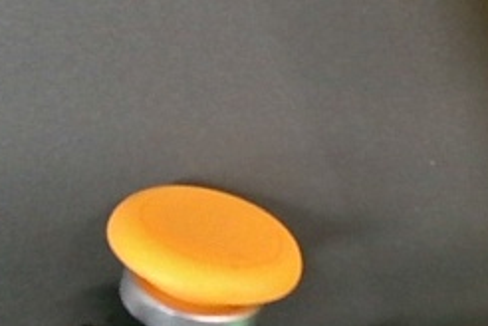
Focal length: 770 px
Question: Before I do anything, I need to know how wide the yellow button at 205,247 is. (Unit: cm)
Answer: 3.8

Question: distance from camera to the yellow button at 205,247? (Unit: cm)
Answer: 15.2

